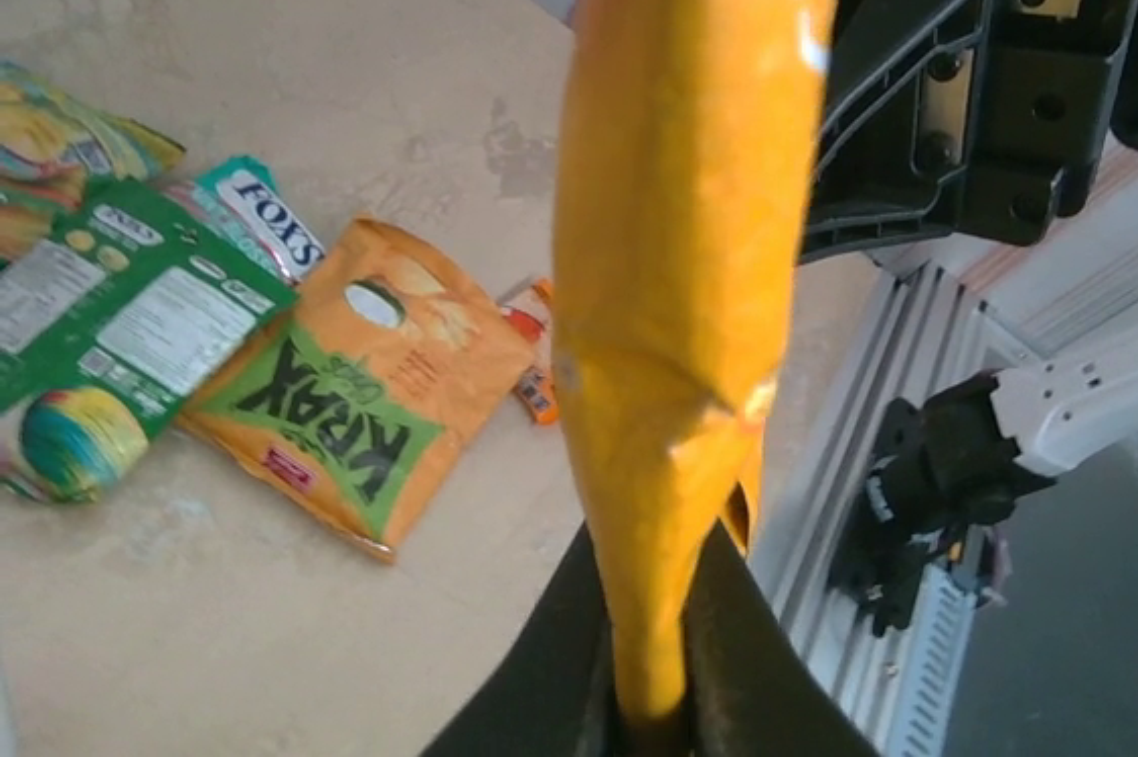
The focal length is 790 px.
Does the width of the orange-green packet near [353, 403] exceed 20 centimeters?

No.

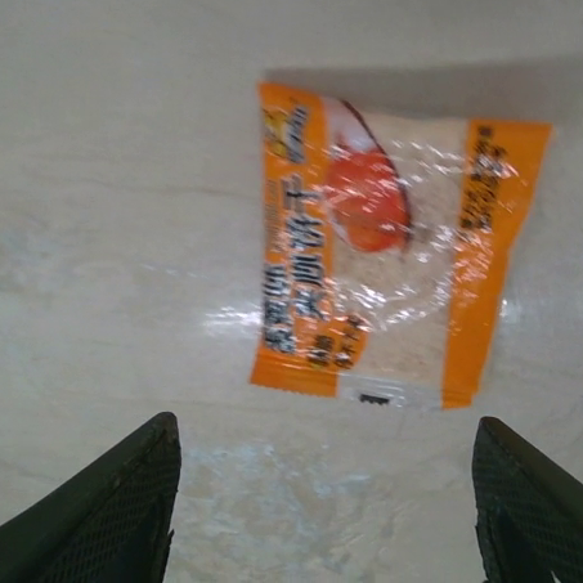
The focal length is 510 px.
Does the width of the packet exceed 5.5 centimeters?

Yes.

